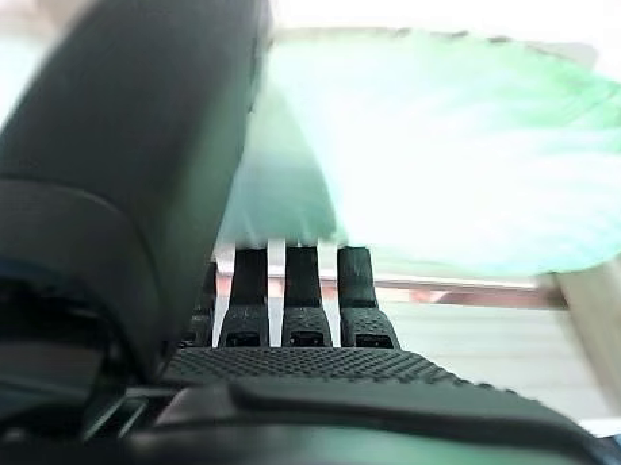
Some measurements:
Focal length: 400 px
Could you estimate how far the spot at (x=4, y=362) is from the camera? Tell me briefly. Answer: Its depth is about 0.048 meters.
Roughly how far is the spot at (x=4, y=362) from the spot at (x=602, y=110) in the actual scene? Tell me briefly. Answer: Approximately 0.163 meters.
What distance is the spot at (x=62, y=369) from the camera at? Tell me briefly. Answer: Roughly 0.049 meters from the viewpoint.
If I'm looking through this camera, how far away is the spot at (x=84, y=392)? Tell me briefly. Answer: It's roughly 0.048 meters from the lens.
In terms of distance to the camera, which is greater: the spot at (x=548, y=18) or the spot at (x=81, y=361)? Tell me briefly. Answer: Looks like the spot at (x=548, y=18).
What depth does the camera see the spot at (x=602, y=110) at? Tell me briefly. Answer: 0.135 meters.
